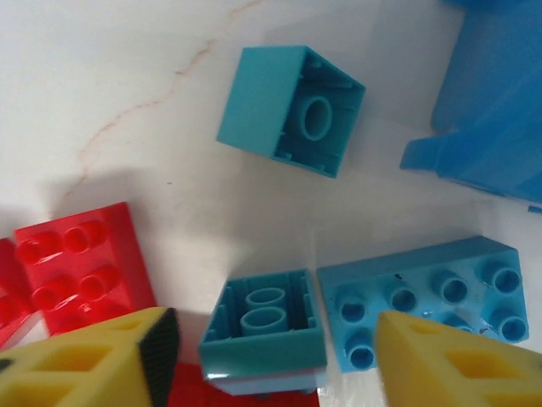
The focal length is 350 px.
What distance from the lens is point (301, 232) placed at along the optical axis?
0.130 metres

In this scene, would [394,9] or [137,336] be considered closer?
[137,336]

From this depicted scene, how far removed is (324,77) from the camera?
0.348ft

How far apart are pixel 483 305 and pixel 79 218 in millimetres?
135

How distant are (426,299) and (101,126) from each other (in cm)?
12.8

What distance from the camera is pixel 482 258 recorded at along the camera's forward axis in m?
0.111

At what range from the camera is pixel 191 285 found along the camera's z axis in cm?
13.3

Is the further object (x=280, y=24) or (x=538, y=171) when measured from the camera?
(x=280, y=24)

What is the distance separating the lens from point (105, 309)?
0.378 feet

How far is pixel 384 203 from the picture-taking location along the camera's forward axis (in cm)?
12.8

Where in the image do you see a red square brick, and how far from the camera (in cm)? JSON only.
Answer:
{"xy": [78, 264], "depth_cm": 11.4}

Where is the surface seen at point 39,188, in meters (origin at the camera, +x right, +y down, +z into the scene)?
(-0.088, -0.006, 0.130)

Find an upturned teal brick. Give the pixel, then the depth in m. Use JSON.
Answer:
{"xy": [263, 330], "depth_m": 0.092}

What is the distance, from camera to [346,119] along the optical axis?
11.4cm

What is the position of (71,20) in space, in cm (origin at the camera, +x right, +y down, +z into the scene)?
(-7.1, -6.5, 12.2)

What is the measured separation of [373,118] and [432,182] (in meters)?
0.032

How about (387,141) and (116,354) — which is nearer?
(116,354)

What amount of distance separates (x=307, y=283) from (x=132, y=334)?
5.8 cm

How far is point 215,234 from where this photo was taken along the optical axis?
0.131 meters

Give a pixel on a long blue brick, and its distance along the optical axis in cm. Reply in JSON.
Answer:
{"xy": [423, 299], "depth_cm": 11.3}
